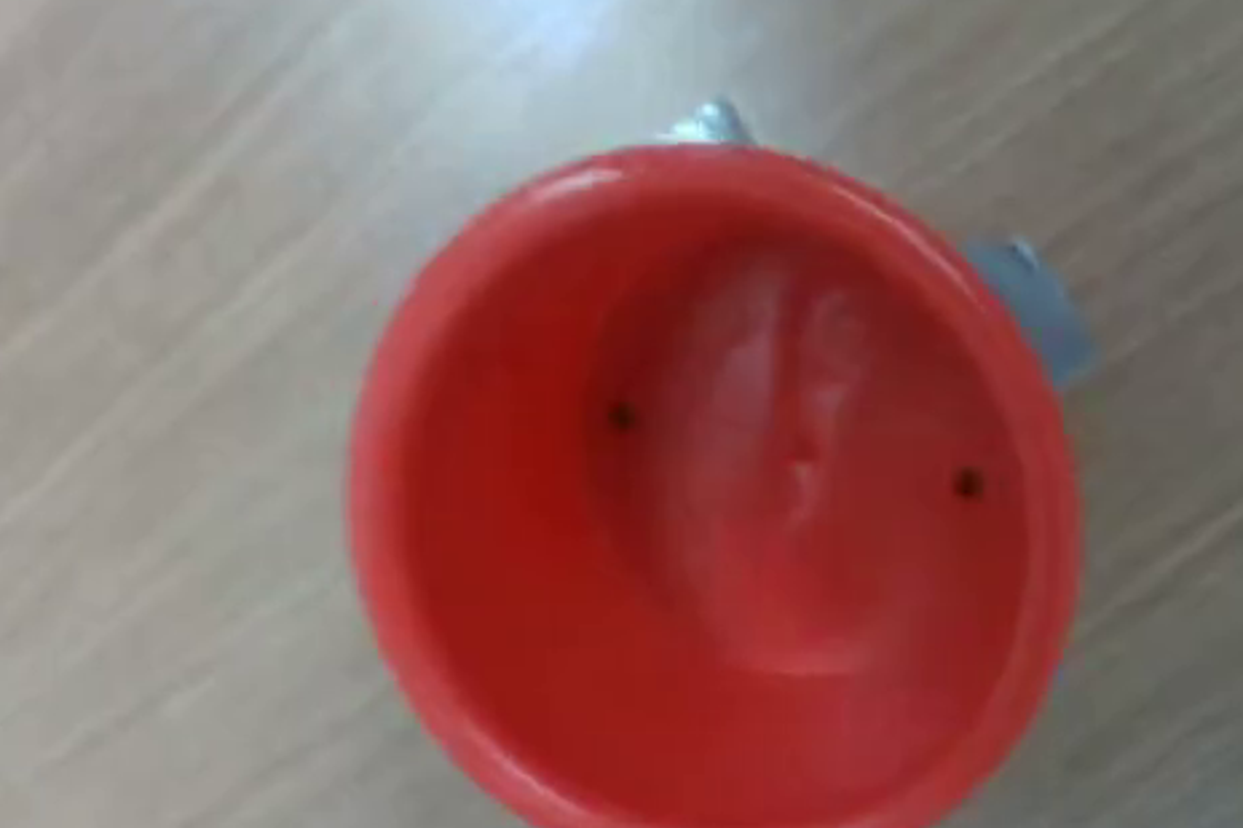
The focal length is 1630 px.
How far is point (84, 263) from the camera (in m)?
0.298
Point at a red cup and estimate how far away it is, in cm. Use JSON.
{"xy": [713, 505], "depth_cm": 27.7}
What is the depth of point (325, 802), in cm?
31.3
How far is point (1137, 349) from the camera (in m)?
0.263
